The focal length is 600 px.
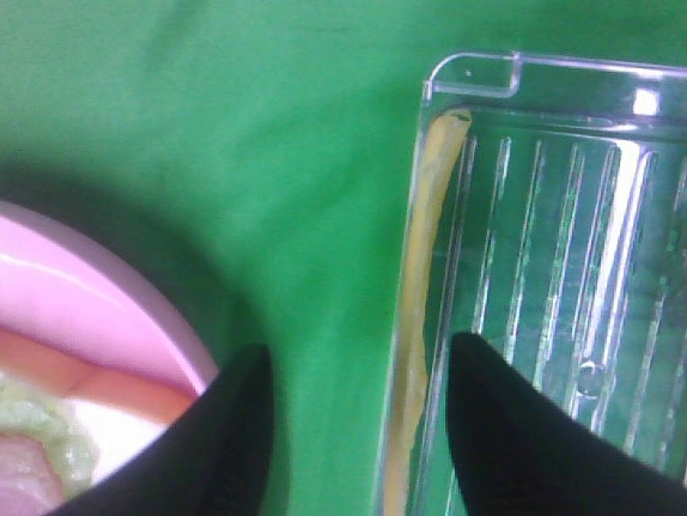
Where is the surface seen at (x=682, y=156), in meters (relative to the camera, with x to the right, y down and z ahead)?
(0.104, -0.031, 0.183)

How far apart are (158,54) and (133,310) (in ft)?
0.268

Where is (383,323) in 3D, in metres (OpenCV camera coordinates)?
(0.014, 0.022, 0.205)

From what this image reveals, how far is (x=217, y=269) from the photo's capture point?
0.674 feet

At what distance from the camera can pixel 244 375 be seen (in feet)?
0.335

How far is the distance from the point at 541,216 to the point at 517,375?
102mm

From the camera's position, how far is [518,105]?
0.476 ft

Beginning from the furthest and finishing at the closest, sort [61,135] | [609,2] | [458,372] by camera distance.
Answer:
[61,135], [609,2], [458,372]

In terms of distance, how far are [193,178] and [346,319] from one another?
0.070 m

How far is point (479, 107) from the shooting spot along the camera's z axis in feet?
0.474

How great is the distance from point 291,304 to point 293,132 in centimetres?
5.8

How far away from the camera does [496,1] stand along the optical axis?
17.8 cm

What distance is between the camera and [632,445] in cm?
20.7

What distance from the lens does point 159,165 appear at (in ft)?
0.651

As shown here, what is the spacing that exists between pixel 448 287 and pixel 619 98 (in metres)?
0.081

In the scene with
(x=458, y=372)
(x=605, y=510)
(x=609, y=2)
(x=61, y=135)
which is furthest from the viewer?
(x=61, y=135)

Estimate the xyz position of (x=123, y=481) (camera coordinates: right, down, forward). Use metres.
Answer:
(-0.026, 0.027, 0.074)

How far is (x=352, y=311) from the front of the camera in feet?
0.672

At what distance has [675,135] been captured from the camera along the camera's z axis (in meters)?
0.182

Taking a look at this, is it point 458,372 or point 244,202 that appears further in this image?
point 244,202

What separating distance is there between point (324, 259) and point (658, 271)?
10.7 cm

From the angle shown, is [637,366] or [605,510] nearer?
[605,510]

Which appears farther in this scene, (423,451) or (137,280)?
(423,451)
